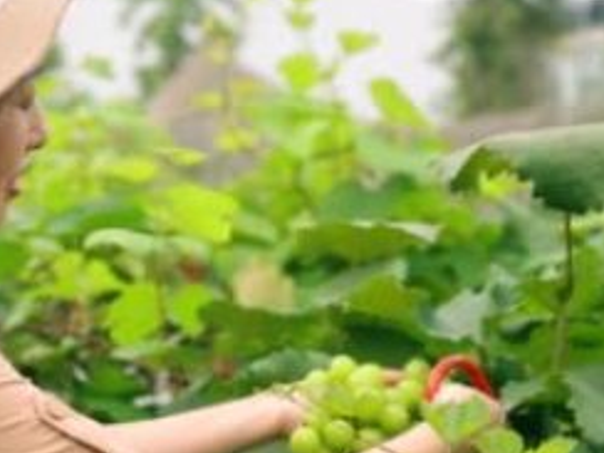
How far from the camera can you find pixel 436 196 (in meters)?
2.75

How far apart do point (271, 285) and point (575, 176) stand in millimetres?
1110

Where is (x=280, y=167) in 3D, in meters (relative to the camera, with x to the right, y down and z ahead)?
(-0.03, -0.09, 3.01)

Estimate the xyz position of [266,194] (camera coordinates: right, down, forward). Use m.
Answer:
(-0.06, -0.05, 3.18)

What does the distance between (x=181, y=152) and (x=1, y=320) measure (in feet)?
1.33

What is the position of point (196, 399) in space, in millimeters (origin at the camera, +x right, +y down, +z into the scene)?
(-124, 204, 2234)

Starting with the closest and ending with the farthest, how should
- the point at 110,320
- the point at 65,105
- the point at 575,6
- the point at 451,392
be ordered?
1. the point at 451,392
2. the point at 110,320
3. the point at 65,105
4. the point at 575,6

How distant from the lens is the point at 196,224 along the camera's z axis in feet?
8.18

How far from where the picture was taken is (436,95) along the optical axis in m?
36.4

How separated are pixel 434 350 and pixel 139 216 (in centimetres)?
78

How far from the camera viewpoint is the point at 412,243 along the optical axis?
2357 millimetres

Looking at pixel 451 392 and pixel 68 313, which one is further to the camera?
pixel 68 313

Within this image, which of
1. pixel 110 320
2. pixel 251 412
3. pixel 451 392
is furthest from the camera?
pixel 110 320

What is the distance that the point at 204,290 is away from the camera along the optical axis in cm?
251

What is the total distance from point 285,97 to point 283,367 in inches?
44.5

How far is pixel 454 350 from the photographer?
1.96 meters

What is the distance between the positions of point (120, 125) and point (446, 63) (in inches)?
1406

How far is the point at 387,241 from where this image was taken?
7.63 ft

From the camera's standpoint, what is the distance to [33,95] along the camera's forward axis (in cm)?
183

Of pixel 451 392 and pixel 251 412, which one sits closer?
pixel 451 392

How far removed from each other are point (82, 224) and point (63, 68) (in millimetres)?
1675

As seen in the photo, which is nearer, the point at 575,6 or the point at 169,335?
the point at 169,335

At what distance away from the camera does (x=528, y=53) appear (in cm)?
3731
